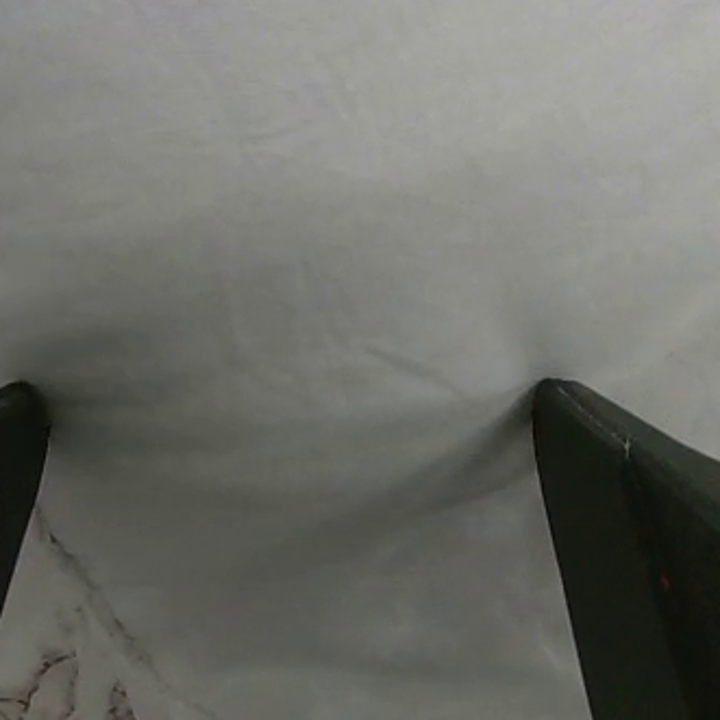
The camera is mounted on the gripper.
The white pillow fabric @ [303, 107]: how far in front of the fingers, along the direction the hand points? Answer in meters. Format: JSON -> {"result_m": 0.025}
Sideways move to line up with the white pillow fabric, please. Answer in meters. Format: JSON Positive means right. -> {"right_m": 0.004}
